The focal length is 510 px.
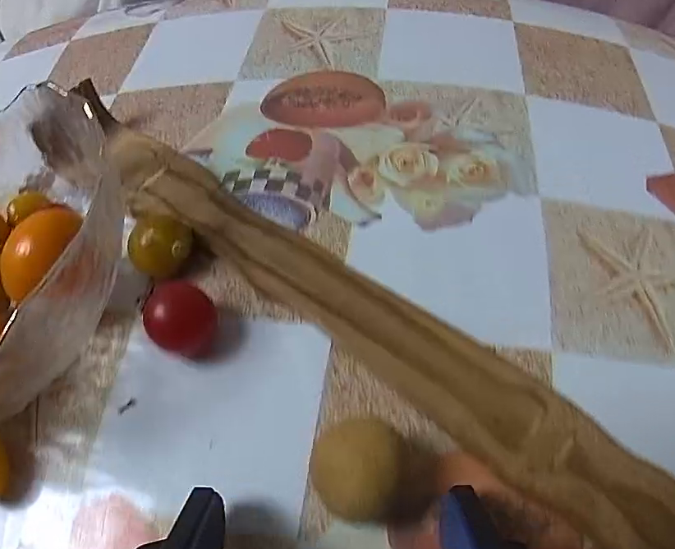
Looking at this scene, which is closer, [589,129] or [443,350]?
[443,350]

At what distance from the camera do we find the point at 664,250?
0.16 m

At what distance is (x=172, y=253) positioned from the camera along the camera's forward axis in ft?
0.50

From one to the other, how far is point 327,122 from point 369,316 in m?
0.10

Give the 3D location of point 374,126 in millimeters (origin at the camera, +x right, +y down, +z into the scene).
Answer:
(15, -60, 198)

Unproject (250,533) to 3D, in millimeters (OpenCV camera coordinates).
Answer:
(-22, 65, 115)

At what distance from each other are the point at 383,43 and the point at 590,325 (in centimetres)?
16.4

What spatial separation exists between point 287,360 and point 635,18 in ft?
1.28

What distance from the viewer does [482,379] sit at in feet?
0.41

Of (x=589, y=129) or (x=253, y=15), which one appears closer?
(x=589, y=129)

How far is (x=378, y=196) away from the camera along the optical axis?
0.581ft

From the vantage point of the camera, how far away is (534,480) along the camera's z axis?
11.0 centimetres

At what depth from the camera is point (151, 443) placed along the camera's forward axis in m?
0.13

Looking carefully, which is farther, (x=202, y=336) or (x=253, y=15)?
(x=253, y=15)

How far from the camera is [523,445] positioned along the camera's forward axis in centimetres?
11.5

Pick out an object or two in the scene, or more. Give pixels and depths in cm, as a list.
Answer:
- long tan wooden strip (424, 371): 12.9 cm
- tan longan (360, 469): 10.3 cm

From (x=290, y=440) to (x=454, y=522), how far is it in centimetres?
5.0

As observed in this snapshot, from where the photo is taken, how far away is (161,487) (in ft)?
0.41
